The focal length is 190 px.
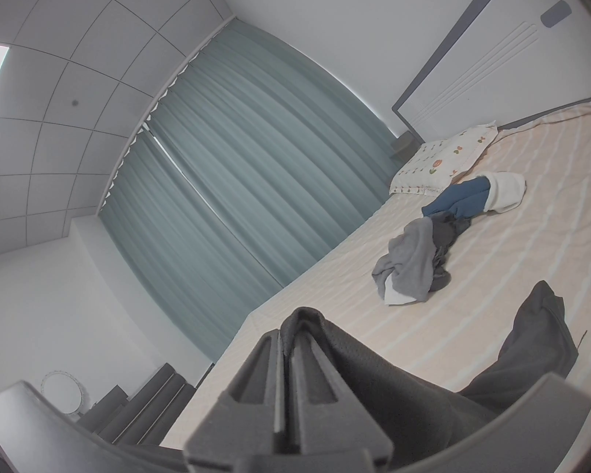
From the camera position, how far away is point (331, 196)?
5.295ft

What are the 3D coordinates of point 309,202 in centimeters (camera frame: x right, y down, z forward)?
(12.7, -29.7, 164.5)

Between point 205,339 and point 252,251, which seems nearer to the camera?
point 252,251

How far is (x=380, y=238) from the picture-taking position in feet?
2.78

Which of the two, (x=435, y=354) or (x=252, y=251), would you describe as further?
(x=252, y=251)

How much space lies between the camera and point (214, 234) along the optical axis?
1.81 metres

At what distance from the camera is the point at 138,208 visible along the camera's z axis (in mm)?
1890

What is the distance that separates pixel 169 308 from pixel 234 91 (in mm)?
2686

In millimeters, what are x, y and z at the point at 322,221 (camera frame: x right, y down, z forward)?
(239, -134, 1663)

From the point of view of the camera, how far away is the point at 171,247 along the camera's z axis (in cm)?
191.4

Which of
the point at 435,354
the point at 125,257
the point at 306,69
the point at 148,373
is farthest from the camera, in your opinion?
the point at 125,257

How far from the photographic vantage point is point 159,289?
6.812ft

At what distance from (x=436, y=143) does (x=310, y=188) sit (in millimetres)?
1010

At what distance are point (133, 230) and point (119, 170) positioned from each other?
87.5 centimetres

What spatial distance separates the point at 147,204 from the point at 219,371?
2018 mm

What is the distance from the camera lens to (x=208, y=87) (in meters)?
1.52

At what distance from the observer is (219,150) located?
163.9cm

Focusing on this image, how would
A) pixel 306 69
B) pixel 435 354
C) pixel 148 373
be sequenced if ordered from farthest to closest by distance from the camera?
pixel 148 373
pixel 306 69
pixel 435 354

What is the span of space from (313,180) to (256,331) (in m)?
1.25

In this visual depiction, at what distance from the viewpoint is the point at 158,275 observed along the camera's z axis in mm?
2028

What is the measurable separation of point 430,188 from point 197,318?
8.421ft

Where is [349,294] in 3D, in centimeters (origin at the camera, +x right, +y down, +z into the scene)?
(19.8, 21.2, 67.6)
